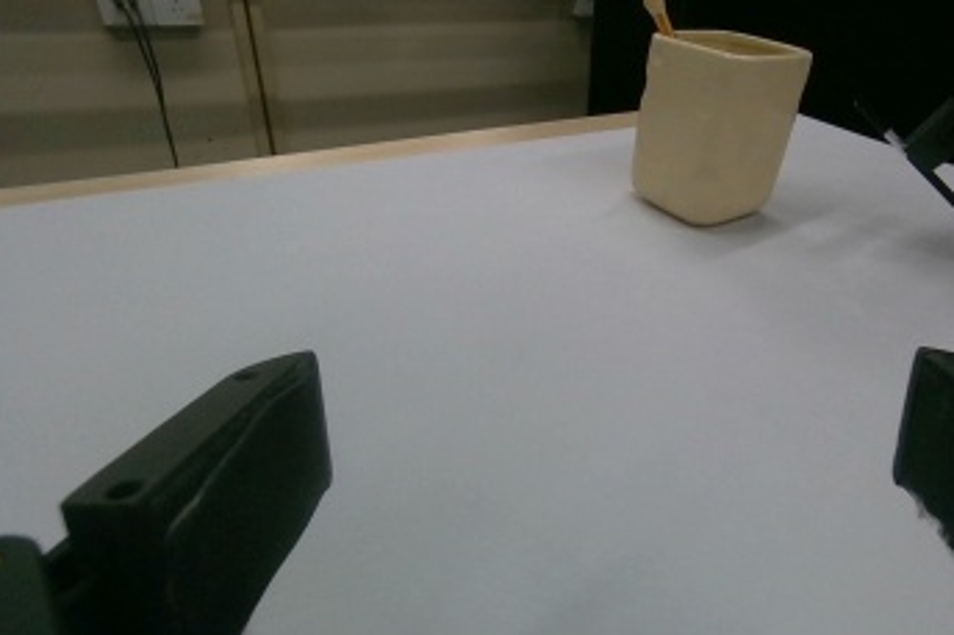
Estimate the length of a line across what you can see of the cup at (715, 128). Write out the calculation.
Physical span ≈ 9.9 cm
Endpoints: (641, 111), (787, 145)
Apparent span = √((787 − 641)² + (145 − 111)²) = 150 px
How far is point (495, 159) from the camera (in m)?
0.487
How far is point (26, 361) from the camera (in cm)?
24.5
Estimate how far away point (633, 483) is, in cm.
22.0
